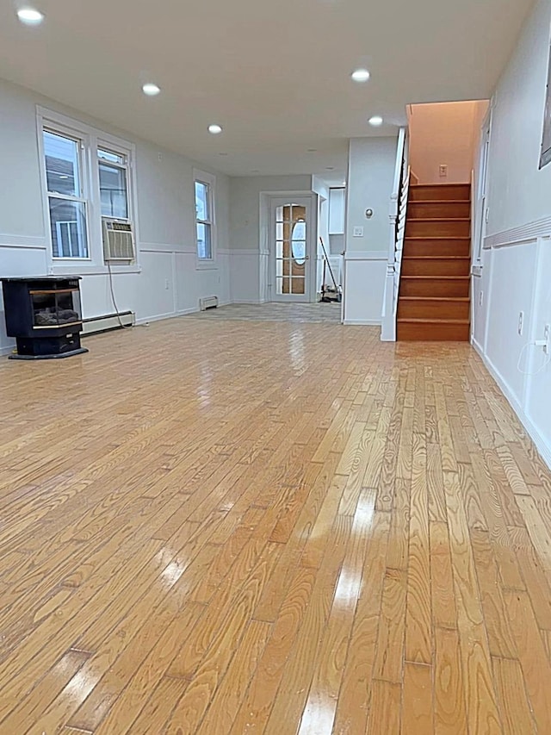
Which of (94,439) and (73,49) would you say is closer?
(94,439)

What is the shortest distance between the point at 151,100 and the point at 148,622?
5.41m

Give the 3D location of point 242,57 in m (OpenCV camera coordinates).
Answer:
(-0.26, -2.44, 4.43)

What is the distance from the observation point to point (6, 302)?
4.89 meters

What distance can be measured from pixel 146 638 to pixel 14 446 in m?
1.65

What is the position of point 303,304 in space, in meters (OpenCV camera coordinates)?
(0.55, -1.24, 11.06)

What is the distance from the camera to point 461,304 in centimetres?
613

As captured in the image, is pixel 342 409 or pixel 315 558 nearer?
pixel 315 558

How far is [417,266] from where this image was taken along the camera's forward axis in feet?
22.2

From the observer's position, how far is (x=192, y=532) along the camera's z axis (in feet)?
6.04

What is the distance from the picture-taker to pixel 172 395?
3672 millimetres

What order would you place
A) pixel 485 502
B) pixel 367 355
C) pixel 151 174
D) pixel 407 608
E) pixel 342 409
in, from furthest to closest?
pixel 151 174, pixel 367 355, pixel 342 409, pixel 485 502, pixel 407 608

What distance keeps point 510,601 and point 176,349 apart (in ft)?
14.6

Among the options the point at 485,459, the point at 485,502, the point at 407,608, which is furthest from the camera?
the point at 485,459

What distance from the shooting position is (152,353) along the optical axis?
5.29 metres

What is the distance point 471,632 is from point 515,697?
20 cm

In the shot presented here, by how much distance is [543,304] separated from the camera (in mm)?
2686

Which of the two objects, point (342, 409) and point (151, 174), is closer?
point (342, 409)

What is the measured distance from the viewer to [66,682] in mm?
1181

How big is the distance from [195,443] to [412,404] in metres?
1.43

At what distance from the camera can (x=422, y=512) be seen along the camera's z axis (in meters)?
1.99

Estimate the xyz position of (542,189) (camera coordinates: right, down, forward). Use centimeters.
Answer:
(137, -91, 287)

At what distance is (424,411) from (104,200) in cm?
506
